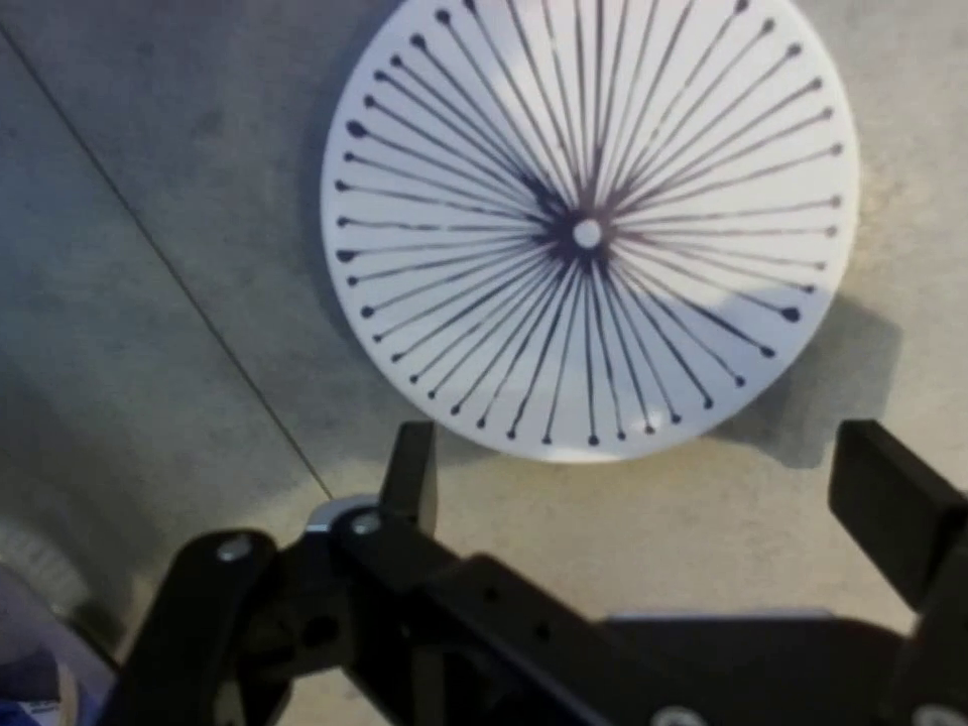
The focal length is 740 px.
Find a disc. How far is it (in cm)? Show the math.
Pixel: (592, 167)
Opposite edges: (323, 230), (853, 230)
Size in the image = 853 − 323 = 530 px
Actual size ≈ 10.3 cm
Depth = focal length × actual size ÷ size in the image = 740 × 10.3 ÷ 530 = 14.4 cm
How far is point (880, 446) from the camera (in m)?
0.14
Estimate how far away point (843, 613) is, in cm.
19.0
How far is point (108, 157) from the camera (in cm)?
14.9
